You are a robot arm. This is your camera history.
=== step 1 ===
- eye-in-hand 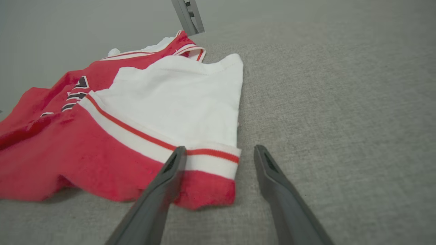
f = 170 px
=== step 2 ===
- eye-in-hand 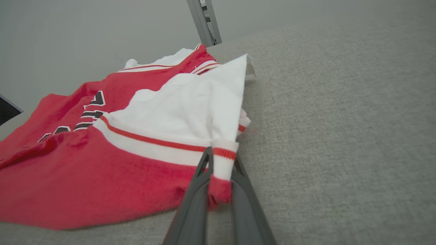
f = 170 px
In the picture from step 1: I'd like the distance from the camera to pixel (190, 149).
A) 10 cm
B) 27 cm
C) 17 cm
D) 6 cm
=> A)
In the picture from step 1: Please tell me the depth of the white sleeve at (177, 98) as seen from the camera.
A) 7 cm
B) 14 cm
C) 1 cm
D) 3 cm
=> B)
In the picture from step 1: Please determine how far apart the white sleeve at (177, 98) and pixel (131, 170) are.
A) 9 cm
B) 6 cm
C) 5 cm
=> B)
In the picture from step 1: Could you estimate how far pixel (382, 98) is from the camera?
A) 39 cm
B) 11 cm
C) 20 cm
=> B)
